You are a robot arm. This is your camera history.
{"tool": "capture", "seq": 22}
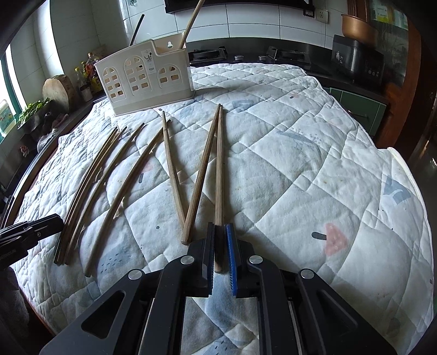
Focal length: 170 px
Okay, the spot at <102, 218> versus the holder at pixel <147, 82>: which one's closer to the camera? The spot at <102, 218>
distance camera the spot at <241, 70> Approximately 42.0 cm
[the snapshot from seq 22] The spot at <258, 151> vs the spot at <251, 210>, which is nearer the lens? The spot at <251, 210>
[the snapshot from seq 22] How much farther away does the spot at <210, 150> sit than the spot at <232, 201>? Approximately 4.2 cm
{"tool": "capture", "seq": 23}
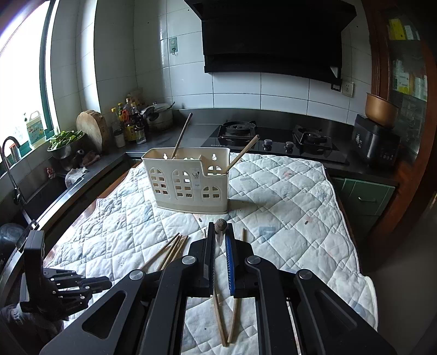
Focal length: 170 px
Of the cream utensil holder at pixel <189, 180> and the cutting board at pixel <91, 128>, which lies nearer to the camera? The cream utensil holder
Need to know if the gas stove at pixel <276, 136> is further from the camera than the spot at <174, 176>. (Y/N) Y
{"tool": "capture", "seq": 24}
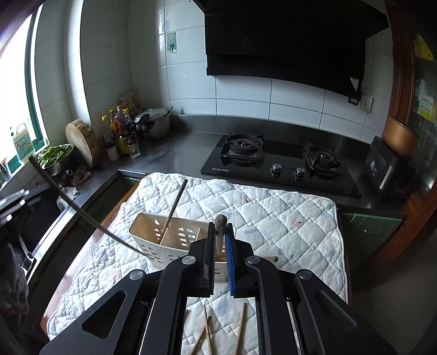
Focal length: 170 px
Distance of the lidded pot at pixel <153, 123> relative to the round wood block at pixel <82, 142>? Approximately 43.6 cm
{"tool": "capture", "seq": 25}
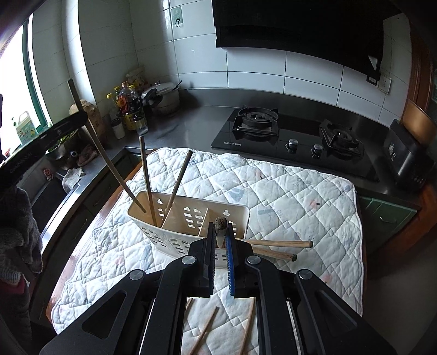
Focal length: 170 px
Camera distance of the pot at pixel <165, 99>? Approximately 85.4 cm
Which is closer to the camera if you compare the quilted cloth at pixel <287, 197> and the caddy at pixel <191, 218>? The caddy
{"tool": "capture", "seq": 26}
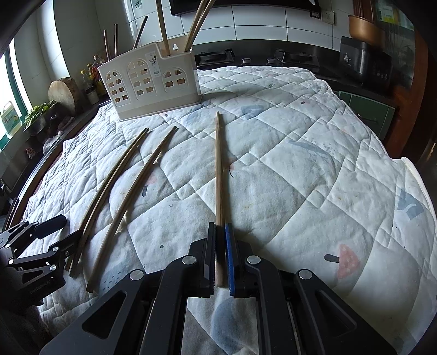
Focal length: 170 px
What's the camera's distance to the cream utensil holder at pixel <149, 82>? Approximately 24.9 cm
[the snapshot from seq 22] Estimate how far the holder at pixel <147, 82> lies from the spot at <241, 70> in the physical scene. Approximately 30.2 cm
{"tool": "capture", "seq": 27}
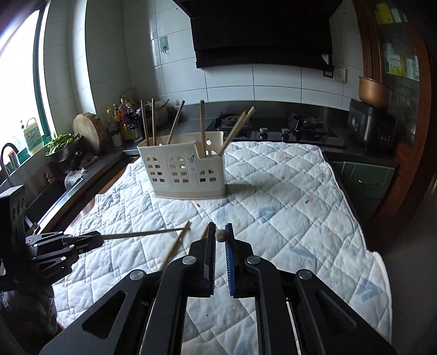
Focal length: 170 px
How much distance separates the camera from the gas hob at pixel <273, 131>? Approximately 82.6 cm
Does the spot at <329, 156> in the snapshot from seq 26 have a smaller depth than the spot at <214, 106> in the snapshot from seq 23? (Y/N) Y
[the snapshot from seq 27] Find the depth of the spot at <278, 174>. Approximately 45.7 cm
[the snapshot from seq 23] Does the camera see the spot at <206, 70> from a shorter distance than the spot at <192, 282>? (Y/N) N
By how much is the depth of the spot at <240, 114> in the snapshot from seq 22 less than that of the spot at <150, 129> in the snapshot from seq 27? 83.9 cm
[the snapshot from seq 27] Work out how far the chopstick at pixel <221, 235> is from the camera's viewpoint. Approximately 10.8 cm
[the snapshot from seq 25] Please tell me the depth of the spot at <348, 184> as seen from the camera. Approximately 43.7 cm
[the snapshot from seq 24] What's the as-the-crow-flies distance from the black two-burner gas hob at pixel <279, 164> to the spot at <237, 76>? Approximately 57.7 cm
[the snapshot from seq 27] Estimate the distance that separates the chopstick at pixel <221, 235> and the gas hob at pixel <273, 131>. Approximately 83.9 cm
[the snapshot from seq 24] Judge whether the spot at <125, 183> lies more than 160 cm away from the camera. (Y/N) N
